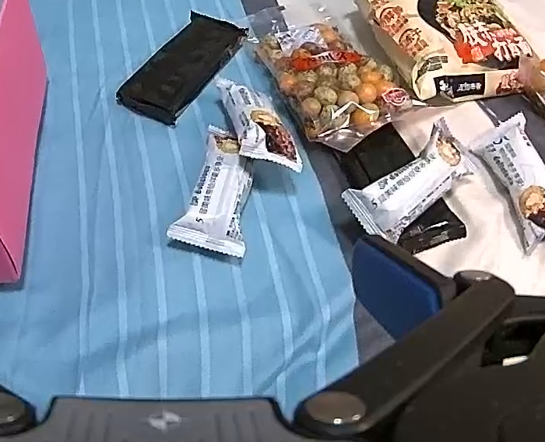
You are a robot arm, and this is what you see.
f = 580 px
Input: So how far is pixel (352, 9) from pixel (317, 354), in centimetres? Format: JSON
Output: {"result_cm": 34.6}
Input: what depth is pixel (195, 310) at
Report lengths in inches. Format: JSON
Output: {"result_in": 14.0}
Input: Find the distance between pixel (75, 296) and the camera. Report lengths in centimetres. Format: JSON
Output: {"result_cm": 35.6}
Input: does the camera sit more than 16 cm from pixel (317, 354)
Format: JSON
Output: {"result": true}
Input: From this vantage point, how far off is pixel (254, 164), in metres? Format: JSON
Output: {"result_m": 0.430}
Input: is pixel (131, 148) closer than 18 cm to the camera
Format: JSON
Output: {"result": false}
